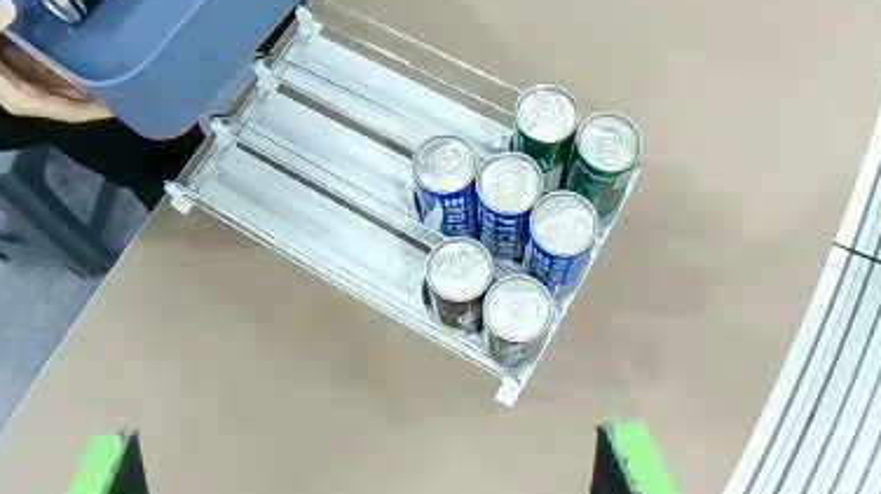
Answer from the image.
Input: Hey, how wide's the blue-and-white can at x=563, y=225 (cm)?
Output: 4.7 cm
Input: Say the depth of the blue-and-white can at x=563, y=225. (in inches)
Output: 24.2 in
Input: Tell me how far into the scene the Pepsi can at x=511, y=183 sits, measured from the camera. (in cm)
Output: 63.3 cm
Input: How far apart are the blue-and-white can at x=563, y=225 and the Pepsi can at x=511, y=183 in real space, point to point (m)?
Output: 0.051 m
